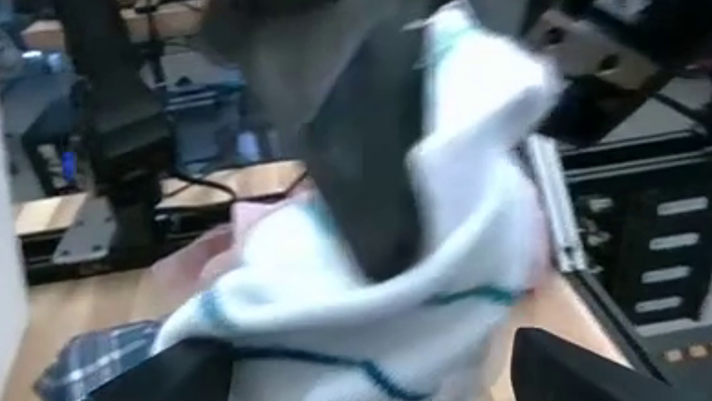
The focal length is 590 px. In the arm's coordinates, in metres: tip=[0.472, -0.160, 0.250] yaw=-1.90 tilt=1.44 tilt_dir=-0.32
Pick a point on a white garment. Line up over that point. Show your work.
White garment: at (357, 376)
Going straight down, the gripper lands at: (374, 356)
Error right in the image ≈ -0.003 m
Error up in the image ≈ -0.018 m
Image right, in the arm's axes = (cos(yaw), sin(yaw)) = (cos(-1.90), sin(-1.90)) = (-0.323, -0.946)
Image up, in the arm's axes = (-sin(yaw), cos(yaw)) = (0.946, -0.323)
Move = error right × image right + error up × image up = -0.003 × (-0.323, -0.946) + (-0.018) × (0.946, -0.323) = (-0.016, 0.009) m
New position = tip + move = (0.472, -0.160) + (-0.016, 0.009) = (0.456, -0.151) m
Distance to move = √((-0.016)² + 0.009²) = 0.018 m
Lined up before the move (within 0.02 m)? 0.018 < 0.02, so yes
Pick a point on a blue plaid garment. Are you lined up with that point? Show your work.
Blue plaid garment: at (101, 354)
Going straight down, the gripper lands at: (374, 356)
Error right in the image ≈ -0.150 m
Error up in the image ≈ 0.185 m
Image right, in the arm's axes = (cos(yaw), sin(yaw)) = (cos(-1.90), sin(-1.90)) = (-0.323, -0.946)
Image up, in the arm's axes = (-sin(yaw), cos(yaw)) = (0.946, -0.323)
Move = error right × image right + error up × image up = -0.150 × (-0.323, -0.946) + 0.185 × (0.946, -0.323) = (0.223, 0.082) m
New position = tip + move = (0.472, -0.160) + (0.223, 0.082) = (0.695, -0.078) m
Distance to move = √(0.223² + 0.082²) = 0.238 m
Lined up (within 0.02 m)? 0.238 ≥ 0.02, so no
